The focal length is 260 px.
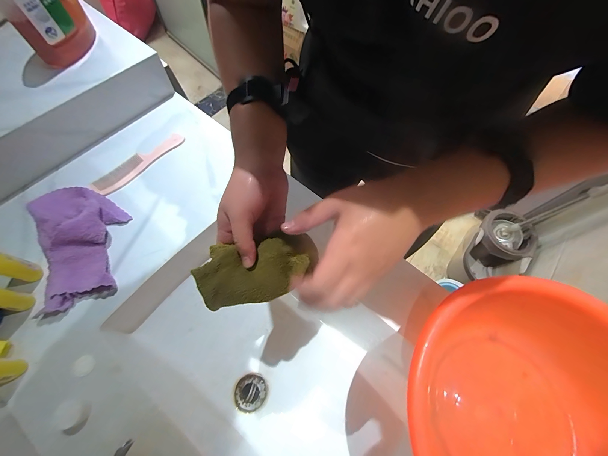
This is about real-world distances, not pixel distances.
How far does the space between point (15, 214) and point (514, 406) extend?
953 millimetres

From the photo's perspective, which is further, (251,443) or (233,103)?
(251,443)

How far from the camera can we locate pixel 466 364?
1.453ft

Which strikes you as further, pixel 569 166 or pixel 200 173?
pixel 200 173

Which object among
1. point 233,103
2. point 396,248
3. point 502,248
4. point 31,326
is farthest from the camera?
point 502,248

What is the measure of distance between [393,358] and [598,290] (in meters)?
0.767

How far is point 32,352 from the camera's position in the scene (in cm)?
41.3

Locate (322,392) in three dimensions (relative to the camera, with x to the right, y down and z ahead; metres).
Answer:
(0.038, 0.328, 0.522)

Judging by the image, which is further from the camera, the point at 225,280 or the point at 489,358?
the point at 489,358

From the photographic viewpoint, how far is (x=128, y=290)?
1.506 ft

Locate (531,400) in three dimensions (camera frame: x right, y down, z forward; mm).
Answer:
(365, 277, 420)

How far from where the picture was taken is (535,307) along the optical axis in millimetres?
427

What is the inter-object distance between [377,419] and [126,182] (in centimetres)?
67.9

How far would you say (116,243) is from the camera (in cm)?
49.5

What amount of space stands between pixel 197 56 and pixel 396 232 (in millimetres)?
2177

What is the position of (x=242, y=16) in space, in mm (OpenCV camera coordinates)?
(-81, -281, 348)

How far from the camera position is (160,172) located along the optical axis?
0.571 metres

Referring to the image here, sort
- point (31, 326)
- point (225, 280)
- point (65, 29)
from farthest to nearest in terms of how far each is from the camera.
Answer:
1. point (65, 29)
2. point (31, 326)
3. point (225, 280)

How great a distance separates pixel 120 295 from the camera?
1.497ft

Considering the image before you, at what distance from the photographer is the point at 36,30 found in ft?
1.591

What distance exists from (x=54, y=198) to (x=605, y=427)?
3.252 ft

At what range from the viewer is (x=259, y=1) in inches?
14.06

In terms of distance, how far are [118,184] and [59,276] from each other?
20.1 centimetres
